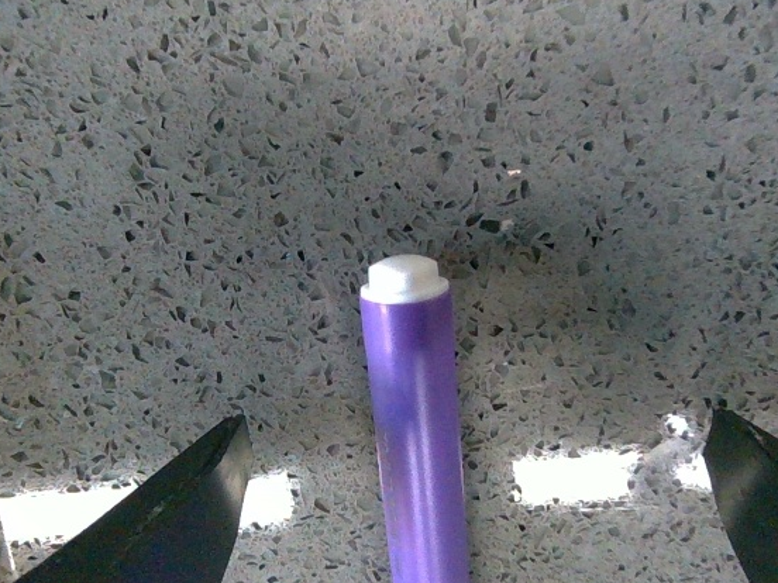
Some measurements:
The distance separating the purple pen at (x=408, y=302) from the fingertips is 0.03 metres.
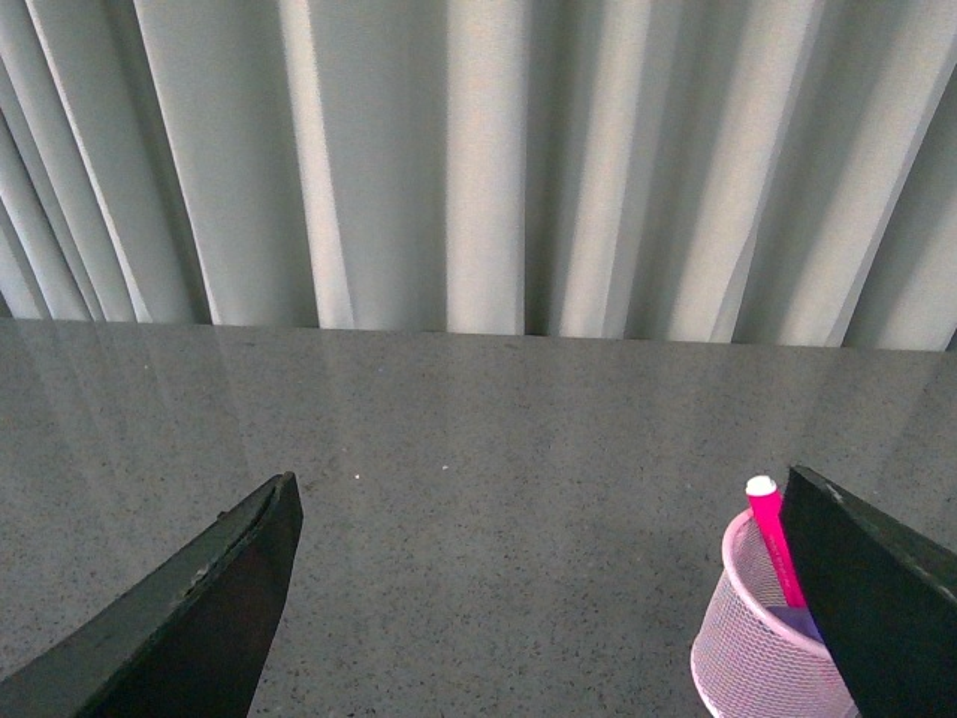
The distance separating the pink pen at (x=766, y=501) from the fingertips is 0.21 metres.
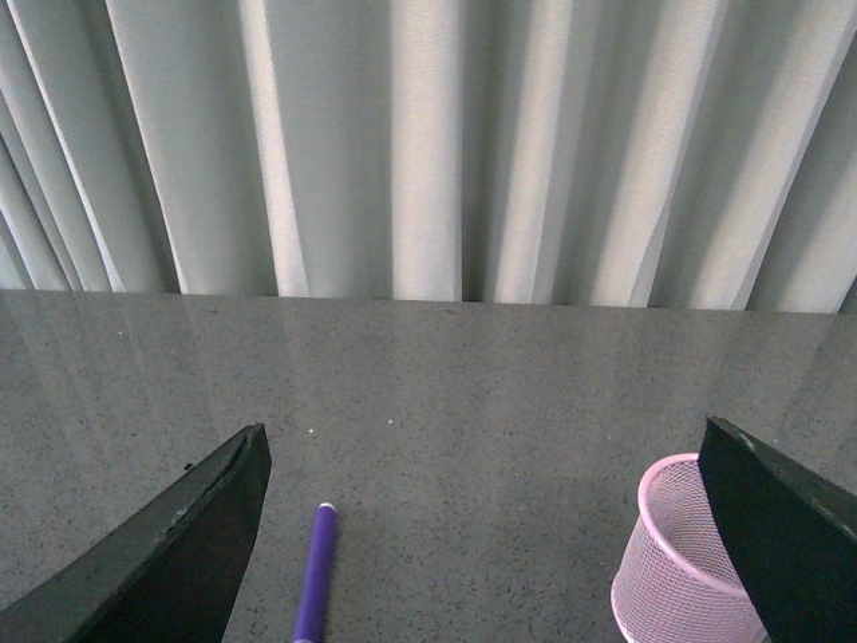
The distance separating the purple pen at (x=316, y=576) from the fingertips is 0.29 metres.
